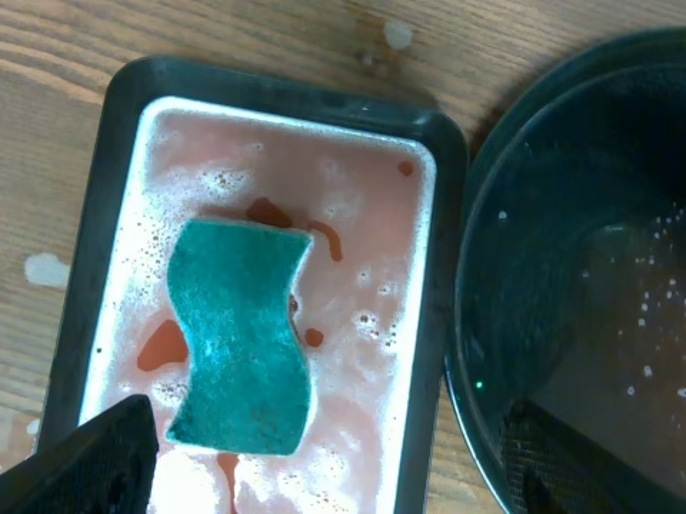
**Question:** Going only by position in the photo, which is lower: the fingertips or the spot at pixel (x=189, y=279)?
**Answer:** The fingertips.

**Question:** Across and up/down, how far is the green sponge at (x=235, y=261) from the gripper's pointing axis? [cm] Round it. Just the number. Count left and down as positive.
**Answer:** [+5, +3]

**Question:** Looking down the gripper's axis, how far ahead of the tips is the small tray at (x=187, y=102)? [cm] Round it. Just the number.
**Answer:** 20

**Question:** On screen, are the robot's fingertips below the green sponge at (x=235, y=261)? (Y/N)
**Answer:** Y.

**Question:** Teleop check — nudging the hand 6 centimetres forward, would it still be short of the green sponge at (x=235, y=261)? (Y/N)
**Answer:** Y.

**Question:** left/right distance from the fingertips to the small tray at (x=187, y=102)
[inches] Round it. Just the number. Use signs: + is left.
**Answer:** +3

